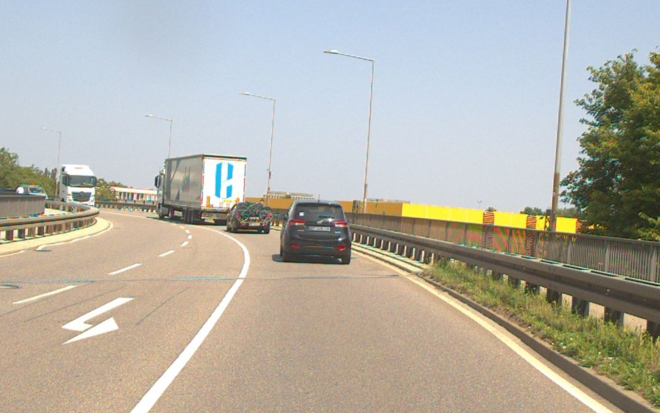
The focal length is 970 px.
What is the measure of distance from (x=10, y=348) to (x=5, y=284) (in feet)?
24.5

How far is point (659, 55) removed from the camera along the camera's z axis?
2348 centimetres

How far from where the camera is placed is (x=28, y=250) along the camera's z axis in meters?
26.4

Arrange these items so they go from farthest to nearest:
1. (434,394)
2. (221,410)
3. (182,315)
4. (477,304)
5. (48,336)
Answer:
(477,304) > (182,315) > (48,336) > (434,394) > (221,410)

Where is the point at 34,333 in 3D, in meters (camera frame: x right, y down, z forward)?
(-3.39, 1.39, 11.11)

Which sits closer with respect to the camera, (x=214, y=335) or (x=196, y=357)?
(x=196, y=357)

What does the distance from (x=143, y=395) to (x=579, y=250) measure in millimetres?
15578

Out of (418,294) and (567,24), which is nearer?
(418,294)

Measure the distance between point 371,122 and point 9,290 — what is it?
34.8m

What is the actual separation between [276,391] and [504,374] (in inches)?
90.2

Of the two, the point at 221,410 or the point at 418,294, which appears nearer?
the point at 221,410

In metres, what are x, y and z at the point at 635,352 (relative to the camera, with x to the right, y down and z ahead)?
(2.79, 1.27, 8.90)

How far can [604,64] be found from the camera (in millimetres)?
25264

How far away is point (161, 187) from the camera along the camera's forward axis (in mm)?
70219

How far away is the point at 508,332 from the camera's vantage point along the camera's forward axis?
39.4 feet

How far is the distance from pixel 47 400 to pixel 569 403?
13.6ft

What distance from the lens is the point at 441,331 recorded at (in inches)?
479

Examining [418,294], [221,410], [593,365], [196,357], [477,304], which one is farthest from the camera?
[418,294]

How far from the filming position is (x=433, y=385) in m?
8.42

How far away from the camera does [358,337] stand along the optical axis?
37.1ft

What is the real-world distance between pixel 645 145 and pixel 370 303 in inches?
483

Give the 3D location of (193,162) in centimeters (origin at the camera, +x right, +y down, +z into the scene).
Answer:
(-826, -254, 5879)

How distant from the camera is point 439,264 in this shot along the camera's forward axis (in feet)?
68.4
